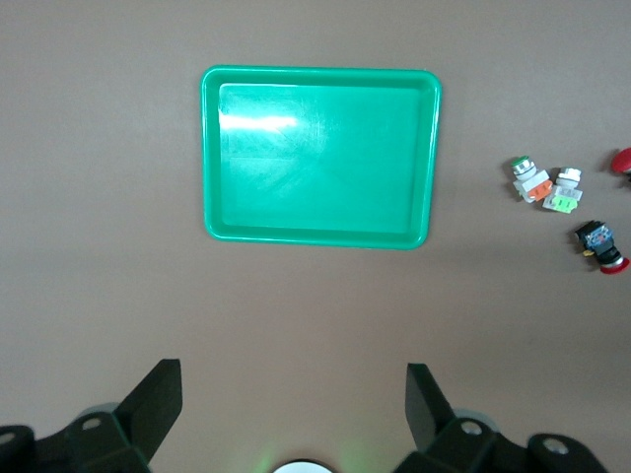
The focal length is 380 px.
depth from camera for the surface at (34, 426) 71.8 cm
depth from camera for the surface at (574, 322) 61.7 cm
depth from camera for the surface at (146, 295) 64.2 cm
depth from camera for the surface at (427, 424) 12.1 cm
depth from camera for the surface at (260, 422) 69.1 cm
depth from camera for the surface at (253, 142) 57.4 cm
